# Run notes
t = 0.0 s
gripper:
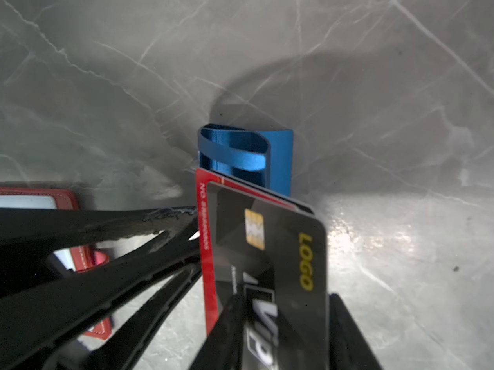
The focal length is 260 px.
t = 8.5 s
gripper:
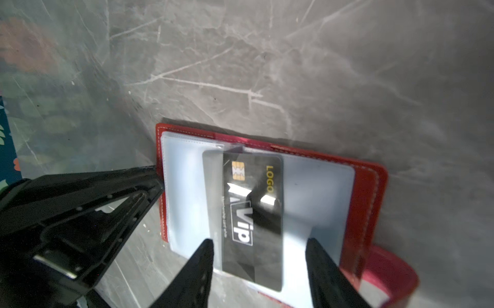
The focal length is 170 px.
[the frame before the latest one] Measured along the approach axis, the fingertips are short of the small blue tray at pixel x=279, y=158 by 0.05m.
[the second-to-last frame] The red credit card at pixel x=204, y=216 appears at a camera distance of 0.10m.
